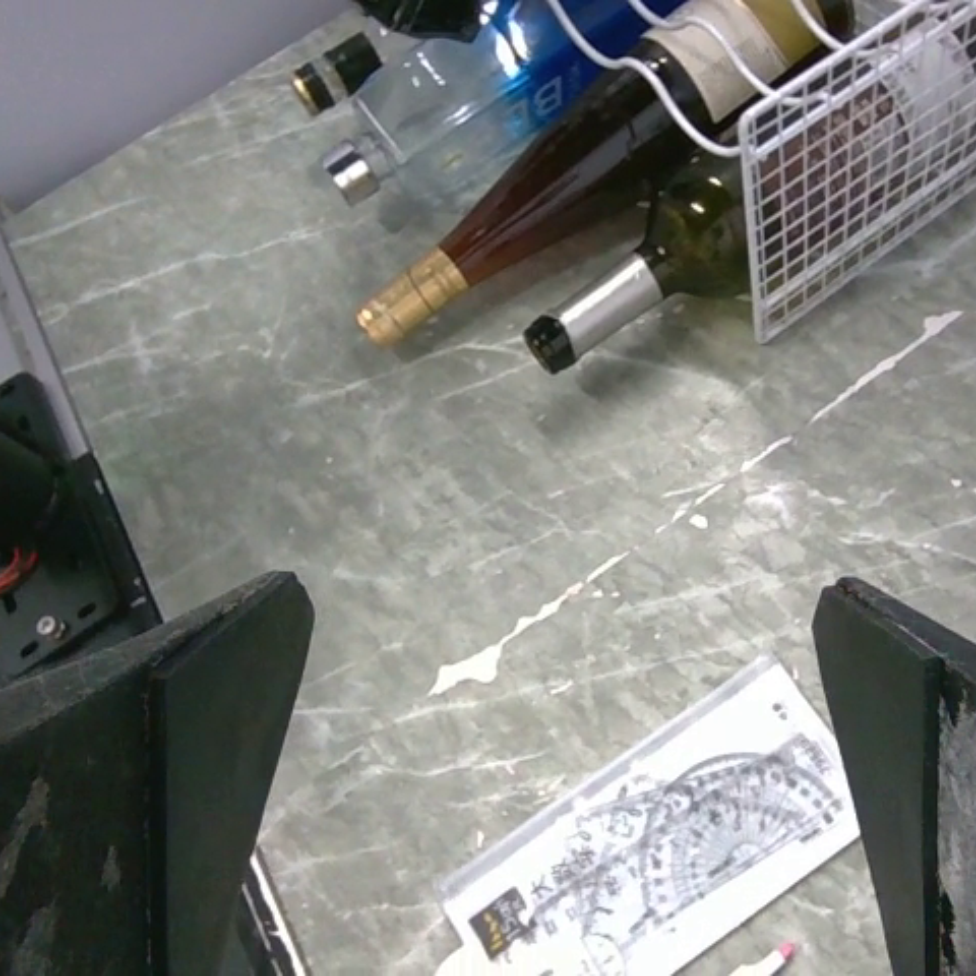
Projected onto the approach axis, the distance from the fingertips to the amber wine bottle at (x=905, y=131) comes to 32.0 centimeters.
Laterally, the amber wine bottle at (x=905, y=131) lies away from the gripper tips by 15.4 centimeters to the right.
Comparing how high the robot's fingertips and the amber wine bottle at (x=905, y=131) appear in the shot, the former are lower.
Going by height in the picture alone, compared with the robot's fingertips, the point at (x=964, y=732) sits lower.
